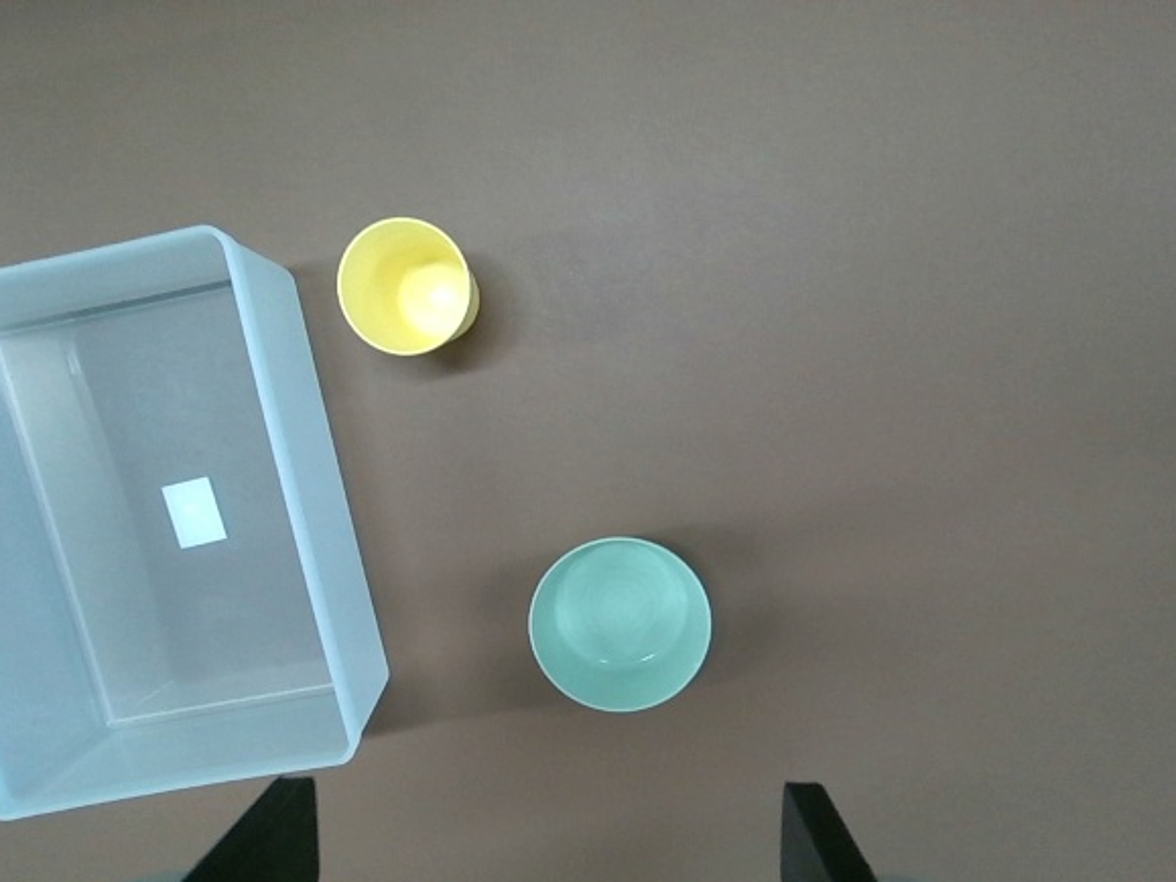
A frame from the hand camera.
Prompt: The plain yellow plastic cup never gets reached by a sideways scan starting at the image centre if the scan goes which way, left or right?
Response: right

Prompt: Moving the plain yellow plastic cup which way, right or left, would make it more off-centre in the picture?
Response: left

